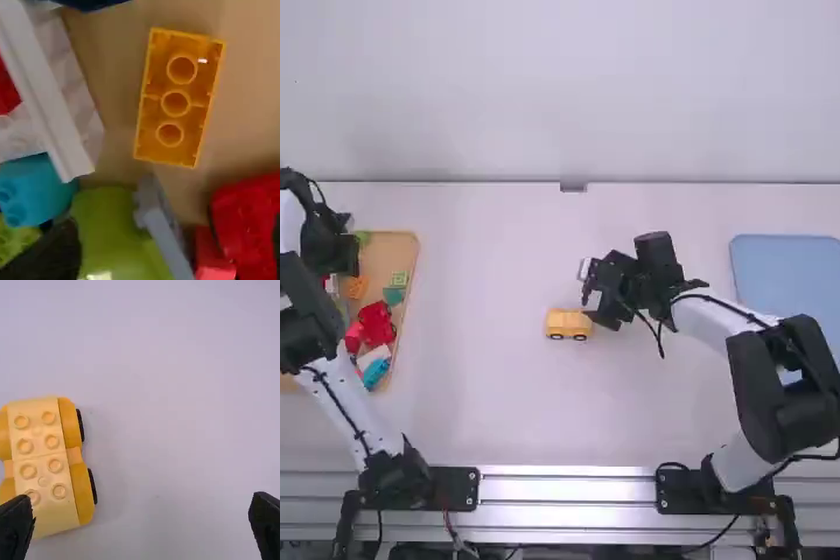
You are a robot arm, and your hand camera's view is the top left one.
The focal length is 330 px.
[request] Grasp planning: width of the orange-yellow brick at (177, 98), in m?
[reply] 0.032 meters.
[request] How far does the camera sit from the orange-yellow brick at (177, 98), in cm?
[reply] 15.2 centimeters.
